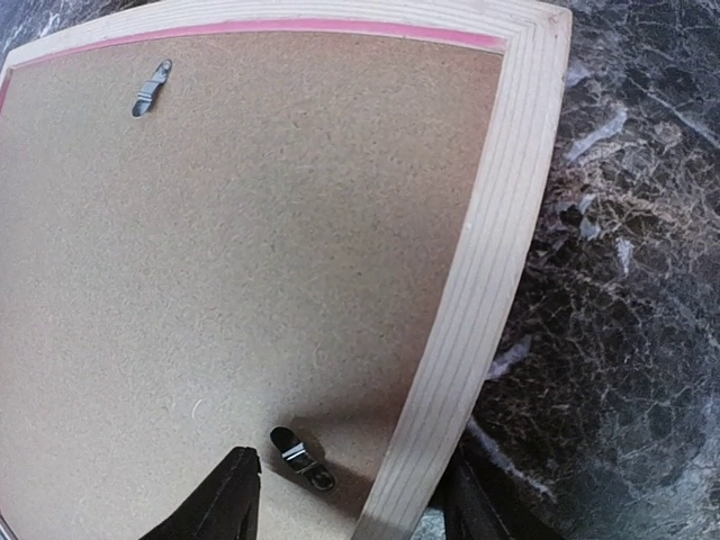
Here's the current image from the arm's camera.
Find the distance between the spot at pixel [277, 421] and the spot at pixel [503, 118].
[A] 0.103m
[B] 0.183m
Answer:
A
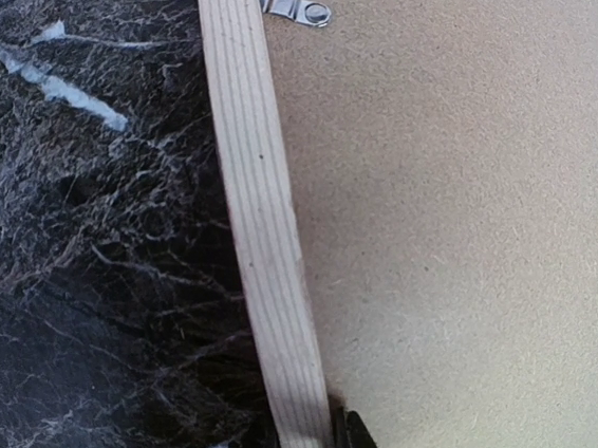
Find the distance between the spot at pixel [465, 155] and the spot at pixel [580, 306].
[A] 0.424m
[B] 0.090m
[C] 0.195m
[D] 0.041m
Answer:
B
